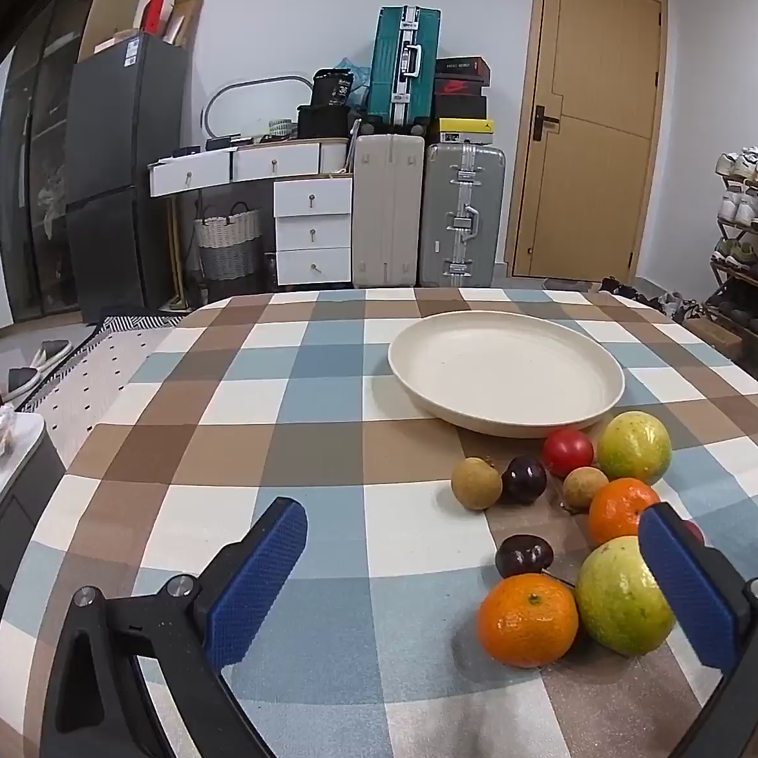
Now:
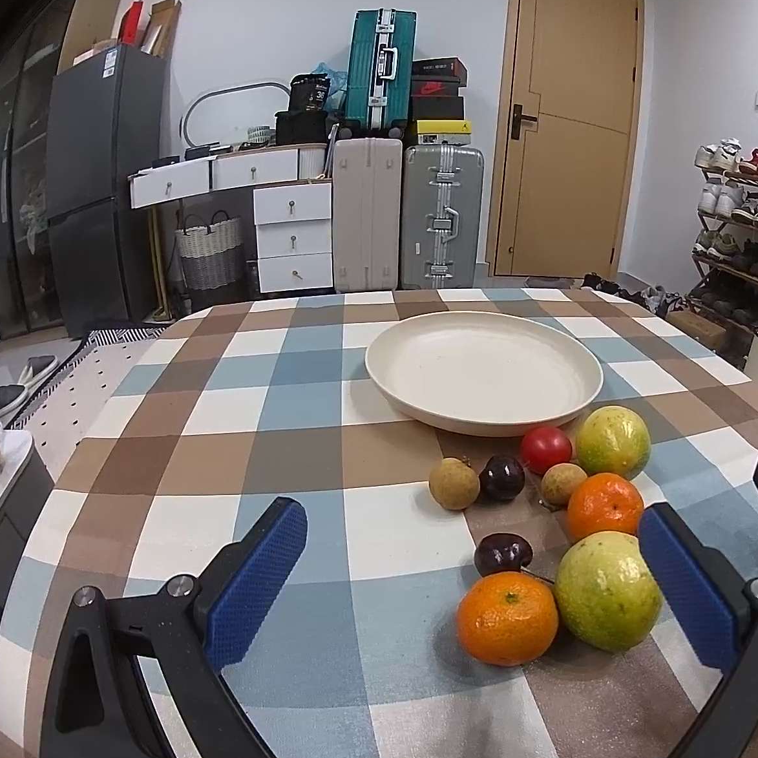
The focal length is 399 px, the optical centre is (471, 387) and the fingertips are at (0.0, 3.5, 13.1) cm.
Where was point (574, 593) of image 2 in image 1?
[596, 596]
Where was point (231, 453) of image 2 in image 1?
[249, 444]
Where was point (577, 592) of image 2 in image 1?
[599, 596]
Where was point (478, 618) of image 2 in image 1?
[500, 619]
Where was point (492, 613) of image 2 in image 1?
[515, 614]
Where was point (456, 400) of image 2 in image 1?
[478, 400]
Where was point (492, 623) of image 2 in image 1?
[514, 624]
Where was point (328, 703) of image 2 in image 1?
[343, 700]
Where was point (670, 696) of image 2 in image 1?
[683, 702]
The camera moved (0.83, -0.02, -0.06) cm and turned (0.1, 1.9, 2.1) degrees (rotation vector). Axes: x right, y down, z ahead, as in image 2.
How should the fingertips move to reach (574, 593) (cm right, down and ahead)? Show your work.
Same point in image 1: (596, 596)
Lens distortion: too large to triangulate
Estimated depth ≈ 15.4 cm
Right of the camera ≈ 4.5 cm
Down from the camera ≈ 9.1 cm
From the fingertips = (right, down, depth) - fingertips = (4.5, 9.1, 15.4) - (0.0, 3.5, 13.1) = (4.5, 5.6, 2.3) cm
Between the fingers? no
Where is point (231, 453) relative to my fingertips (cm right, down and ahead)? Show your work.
Same point in image 1: (249, 444)
Lens distortion: too large to triangulate
Estimated depth ≈ 25.3 cm
Right of the camera ≈ -17.8 cm
Down from the camera ≈ 4.9 cm
From the fingertips = (right, down, depth) - fingertips = (-17.8, 4.9, 25.3) - (0.0, 3.5, 13.1) = (-17.8, 1.4, 12.2) cm
Between the fingers? no
